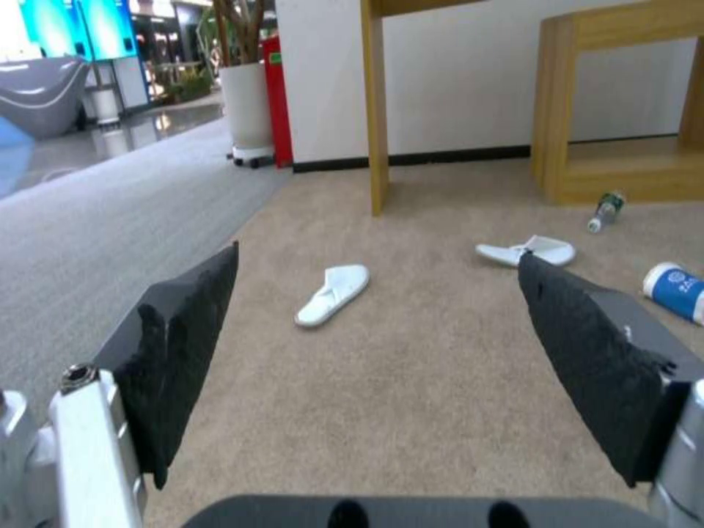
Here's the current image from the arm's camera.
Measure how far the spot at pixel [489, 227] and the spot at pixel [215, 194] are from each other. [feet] approx. 4.7 feet
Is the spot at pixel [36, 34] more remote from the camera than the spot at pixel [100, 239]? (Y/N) Y
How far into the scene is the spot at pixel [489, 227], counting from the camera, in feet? approx. 4.0 feet
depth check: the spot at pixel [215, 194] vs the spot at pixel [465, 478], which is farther the spot at pixel [215, 194]
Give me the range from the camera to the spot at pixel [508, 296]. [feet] approx. 2.9 feet
